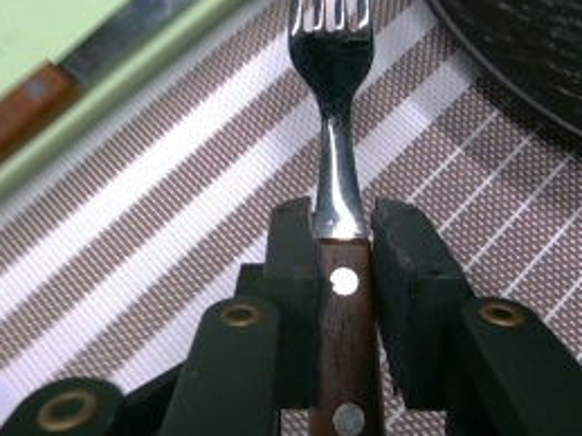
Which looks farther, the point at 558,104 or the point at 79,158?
the point at 79,158

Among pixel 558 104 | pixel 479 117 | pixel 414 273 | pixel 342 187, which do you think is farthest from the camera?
pixel 479 117

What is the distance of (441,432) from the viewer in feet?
0.425

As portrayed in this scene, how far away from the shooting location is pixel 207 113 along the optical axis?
0.507 ft

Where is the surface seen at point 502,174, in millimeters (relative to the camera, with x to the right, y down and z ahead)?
(64, -13, 146)

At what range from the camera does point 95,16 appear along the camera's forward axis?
0.161 meters

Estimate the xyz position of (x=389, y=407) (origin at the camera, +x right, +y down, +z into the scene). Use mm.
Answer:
(27, 51, 131)

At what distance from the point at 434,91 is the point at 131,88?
0.096 meters

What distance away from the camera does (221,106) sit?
15.5cm

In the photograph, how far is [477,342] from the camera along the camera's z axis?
2.48 inches

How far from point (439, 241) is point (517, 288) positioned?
70 millimetres

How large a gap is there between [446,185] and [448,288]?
8.0 cm

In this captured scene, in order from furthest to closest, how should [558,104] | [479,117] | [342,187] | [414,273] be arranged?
[479,117] → [558,104] → [342,187] → [414,273]

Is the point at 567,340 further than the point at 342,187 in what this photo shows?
Yes

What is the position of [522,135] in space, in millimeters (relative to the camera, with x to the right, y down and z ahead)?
(72, -26, 149)

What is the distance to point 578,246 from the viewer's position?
141 mm

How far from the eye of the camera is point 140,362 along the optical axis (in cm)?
13.7

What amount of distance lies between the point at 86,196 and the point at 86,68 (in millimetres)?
40

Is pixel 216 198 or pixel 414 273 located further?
pixel 216 198

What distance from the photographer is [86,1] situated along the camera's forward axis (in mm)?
162

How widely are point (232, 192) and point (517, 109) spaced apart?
0.093 m

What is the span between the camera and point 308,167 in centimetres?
14.9

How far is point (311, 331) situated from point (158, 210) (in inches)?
3.39
